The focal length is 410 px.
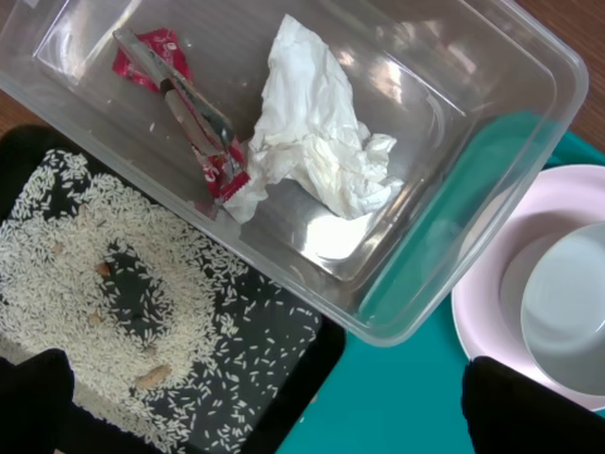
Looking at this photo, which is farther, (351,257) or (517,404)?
(351,257)

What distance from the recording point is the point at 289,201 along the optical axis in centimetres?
30.8

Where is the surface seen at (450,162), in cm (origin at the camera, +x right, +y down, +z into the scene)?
(11.0, -4.9, 31.6)

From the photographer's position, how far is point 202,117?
9.74 inches

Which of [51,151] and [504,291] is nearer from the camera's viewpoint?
[51,151]

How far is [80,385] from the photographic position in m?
0.304

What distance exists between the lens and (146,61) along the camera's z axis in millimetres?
256

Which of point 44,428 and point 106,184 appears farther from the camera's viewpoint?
point 106,184

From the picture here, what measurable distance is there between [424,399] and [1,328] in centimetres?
33.5

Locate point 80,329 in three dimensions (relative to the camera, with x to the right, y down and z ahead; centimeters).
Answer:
(-17.1, 7.9, 30.1)

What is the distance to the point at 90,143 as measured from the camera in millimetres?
200

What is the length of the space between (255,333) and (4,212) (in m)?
0.210

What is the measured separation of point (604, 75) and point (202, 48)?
0.309 m

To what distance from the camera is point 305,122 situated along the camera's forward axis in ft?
0.847

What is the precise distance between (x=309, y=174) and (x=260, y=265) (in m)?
0.086

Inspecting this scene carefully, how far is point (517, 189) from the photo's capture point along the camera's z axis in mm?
220

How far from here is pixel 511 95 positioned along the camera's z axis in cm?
27.9

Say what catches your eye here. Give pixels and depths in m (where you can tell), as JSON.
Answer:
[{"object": "black tray", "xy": [281, 380], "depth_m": 0.321}, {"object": "clear tub", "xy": [495, 189]}, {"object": "napkin", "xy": [319, 126], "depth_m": 0.263}]
